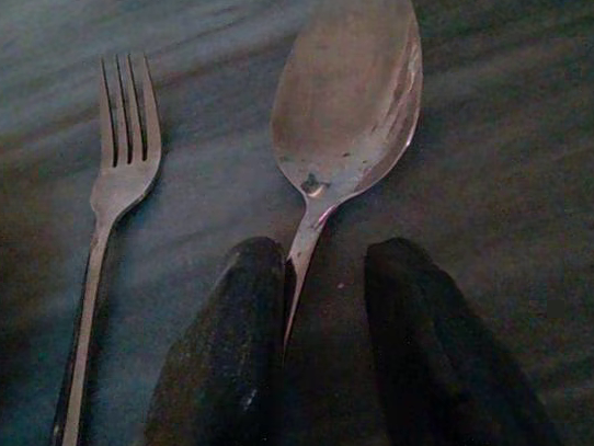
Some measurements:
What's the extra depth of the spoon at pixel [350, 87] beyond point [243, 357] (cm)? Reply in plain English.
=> The spoon at pixel [350, 87] is farther by 6.2 cm.
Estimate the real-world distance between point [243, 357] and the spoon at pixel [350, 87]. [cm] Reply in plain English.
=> Around 8.7 cm, point to point.
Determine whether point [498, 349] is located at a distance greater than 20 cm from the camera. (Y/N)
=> N
